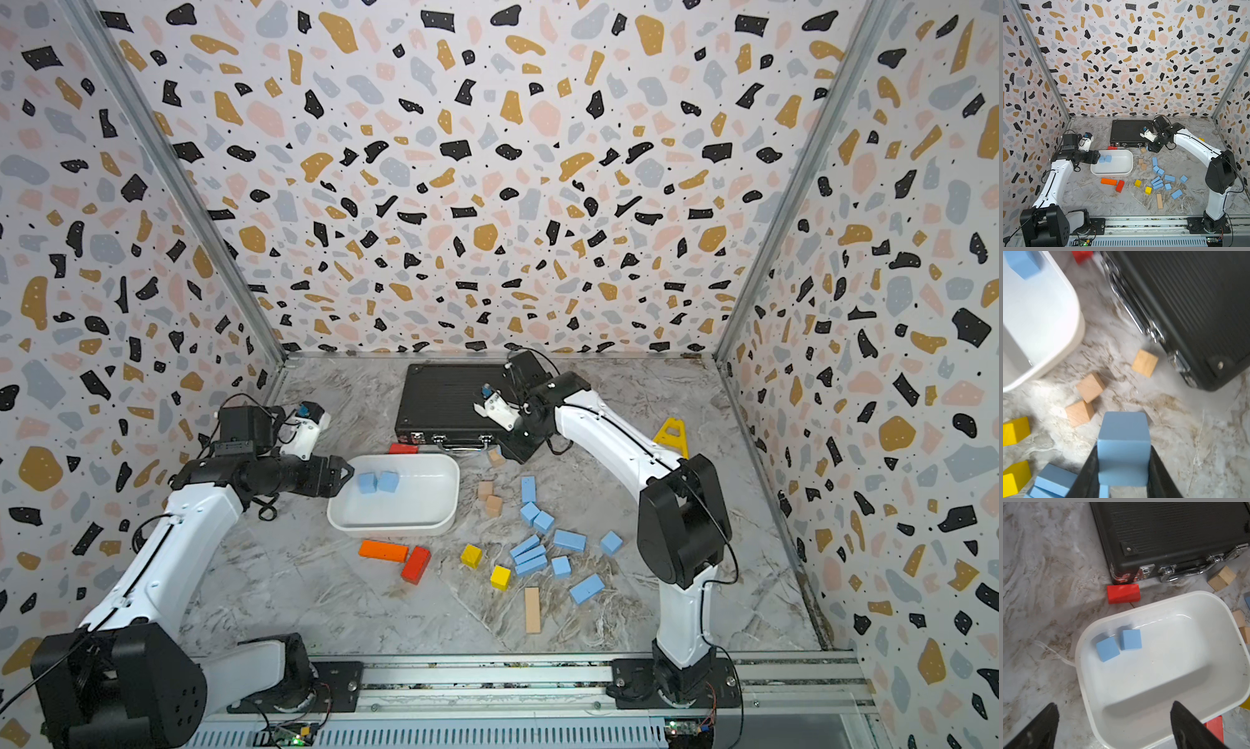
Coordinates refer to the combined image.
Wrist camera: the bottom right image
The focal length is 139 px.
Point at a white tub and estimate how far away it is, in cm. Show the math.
Pixel: (1239, 651)
Edge pixels: (1082, 697), (1245, 646)
Size in the image = sqrt((1245 - 1082)^2 + (697 - 646)^2) = 171 px
Physical size: about 24.6 cm
Depth = focal length * physical size / size in the image = 139 * 24.6 / 171 = 20.0 cm
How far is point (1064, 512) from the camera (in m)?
0.285
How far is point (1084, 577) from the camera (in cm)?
26.5
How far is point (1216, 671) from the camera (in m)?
0.251
